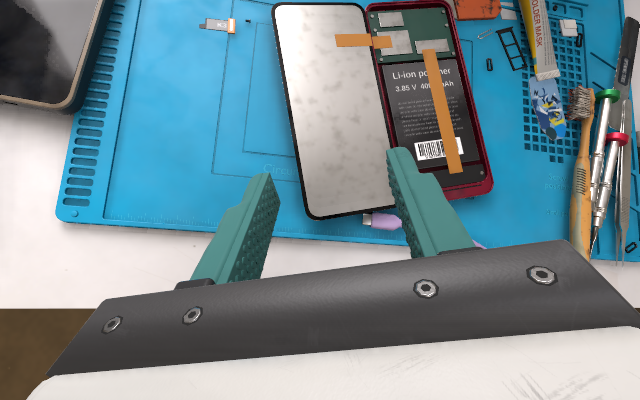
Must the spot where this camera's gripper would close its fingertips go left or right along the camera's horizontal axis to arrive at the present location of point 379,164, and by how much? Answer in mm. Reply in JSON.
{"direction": "right", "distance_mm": 38}

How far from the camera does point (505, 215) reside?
234 millimetres

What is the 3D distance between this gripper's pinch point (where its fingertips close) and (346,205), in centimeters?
5.3

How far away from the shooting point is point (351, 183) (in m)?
0.20

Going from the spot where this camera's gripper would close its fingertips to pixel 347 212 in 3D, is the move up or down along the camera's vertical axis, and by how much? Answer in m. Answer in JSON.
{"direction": "down", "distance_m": 0.020}

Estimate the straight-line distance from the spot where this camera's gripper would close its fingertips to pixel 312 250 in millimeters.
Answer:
75

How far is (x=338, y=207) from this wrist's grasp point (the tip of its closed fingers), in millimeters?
51

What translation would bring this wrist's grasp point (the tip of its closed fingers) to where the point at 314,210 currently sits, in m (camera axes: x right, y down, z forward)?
(-0.009, 0.019, 0.044)

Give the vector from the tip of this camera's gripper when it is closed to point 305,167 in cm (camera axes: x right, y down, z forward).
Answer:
(-1.5, -1.0, 4.7)

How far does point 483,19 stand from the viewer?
0.25 meters

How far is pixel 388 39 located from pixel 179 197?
0.20 metres

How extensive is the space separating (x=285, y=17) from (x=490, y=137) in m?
0.19

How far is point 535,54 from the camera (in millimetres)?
252

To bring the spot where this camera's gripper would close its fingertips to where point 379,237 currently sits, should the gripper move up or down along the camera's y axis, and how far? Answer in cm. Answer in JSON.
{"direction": "down", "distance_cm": 3.9}

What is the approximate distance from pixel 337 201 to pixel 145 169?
5.14 inches

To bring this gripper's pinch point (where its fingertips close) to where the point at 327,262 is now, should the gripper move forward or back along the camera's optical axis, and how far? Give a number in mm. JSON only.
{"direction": "forward", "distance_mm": 57}

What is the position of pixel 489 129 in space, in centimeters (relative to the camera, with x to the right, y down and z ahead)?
(14.0, -5.8, 24.2)

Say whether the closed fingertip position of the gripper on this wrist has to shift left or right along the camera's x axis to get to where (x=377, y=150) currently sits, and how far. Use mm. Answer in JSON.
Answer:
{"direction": "right", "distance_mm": 36}

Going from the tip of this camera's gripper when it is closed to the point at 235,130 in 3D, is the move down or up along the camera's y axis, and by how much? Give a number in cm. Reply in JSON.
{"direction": "up", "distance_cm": 3.8}

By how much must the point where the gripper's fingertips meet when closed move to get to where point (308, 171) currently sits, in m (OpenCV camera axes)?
(-0.013, -0.008, 0.047)
